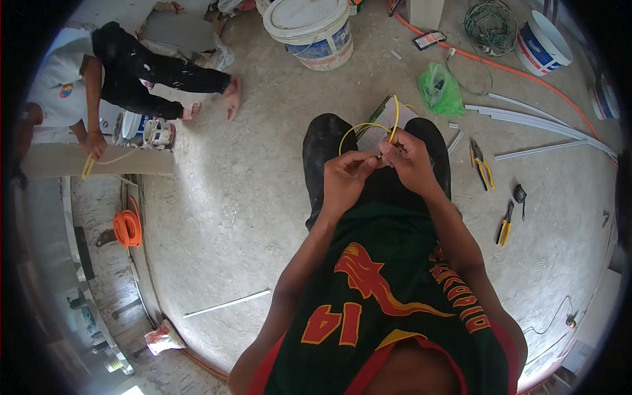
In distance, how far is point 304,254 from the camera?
36.7 centimetres

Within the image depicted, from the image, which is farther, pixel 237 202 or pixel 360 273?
pixel 237 202

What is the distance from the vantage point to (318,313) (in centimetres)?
25.0

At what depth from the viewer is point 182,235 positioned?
1.116 m

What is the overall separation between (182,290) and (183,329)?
551 mm

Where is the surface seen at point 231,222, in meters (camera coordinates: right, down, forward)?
(-0.478, 0.112, 0.982)

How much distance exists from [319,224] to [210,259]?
1.025 meters

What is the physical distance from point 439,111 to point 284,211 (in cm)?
79.2

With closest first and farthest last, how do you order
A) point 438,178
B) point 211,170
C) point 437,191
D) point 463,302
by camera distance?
point 463,302 → point 437,191 → point 438,178 → point 211,170

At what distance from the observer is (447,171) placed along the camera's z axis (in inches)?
18.96

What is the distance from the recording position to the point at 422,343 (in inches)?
6.61

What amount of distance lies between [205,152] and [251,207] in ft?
1.505

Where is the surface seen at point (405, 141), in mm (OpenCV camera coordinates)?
(129, -93, 288)

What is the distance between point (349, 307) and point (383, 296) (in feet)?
0.288

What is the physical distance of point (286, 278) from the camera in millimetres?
371

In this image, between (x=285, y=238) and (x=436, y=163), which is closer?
(x=436, y=163)

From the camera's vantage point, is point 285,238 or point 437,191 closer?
point 437,191

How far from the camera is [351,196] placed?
321 mm

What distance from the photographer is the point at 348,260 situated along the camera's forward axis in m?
0.353

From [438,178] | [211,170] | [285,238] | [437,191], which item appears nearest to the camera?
[437,191]

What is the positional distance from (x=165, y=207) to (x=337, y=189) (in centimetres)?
142.2

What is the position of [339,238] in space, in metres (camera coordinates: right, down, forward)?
(0.037, 0.083, 0.441)

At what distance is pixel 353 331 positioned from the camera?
20.4 cm
